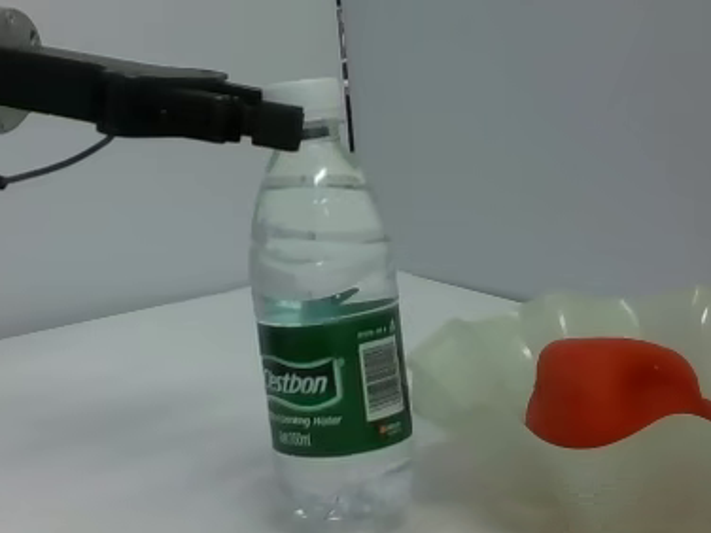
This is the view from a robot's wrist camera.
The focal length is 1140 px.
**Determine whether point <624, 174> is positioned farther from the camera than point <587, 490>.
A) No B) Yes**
B)

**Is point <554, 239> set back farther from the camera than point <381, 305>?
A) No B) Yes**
B)

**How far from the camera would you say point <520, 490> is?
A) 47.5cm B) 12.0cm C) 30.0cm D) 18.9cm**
A)

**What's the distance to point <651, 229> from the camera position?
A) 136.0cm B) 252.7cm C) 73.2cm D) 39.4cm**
C)

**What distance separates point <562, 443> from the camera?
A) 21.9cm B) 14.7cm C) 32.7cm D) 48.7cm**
D)

